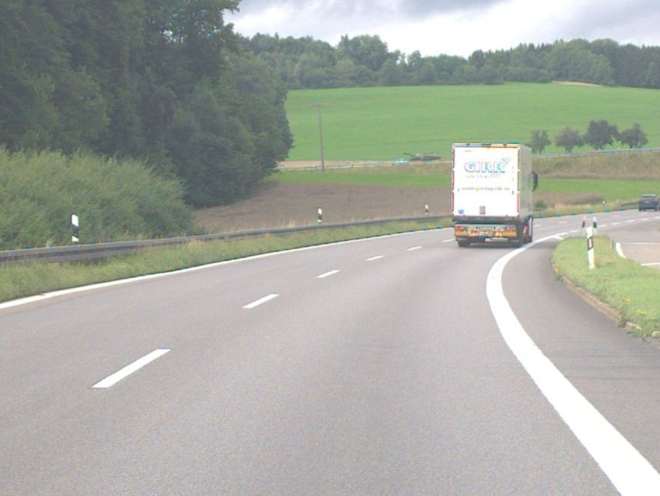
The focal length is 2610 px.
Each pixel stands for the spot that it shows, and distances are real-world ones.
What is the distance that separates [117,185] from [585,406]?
47336 millimetres

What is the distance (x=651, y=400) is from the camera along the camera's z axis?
68.8ft

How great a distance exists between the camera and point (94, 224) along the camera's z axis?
54.7 m

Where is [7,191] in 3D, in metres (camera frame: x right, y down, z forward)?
(-7.07, -1.23, 57.36)

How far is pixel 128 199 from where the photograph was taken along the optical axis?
2610 inches

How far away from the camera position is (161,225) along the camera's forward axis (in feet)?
226

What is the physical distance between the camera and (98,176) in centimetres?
6450

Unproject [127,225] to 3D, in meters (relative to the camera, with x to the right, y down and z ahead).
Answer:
(-4.82, -0.55, 62.46)

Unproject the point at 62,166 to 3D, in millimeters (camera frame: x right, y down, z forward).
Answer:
(-6429, -1929, 62920)

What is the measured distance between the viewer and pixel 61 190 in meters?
59.9

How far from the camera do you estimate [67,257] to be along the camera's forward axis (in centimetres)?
4809

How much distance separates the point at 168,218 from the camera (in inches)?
2814

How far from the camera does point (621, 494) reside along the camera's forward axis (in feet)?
46.7
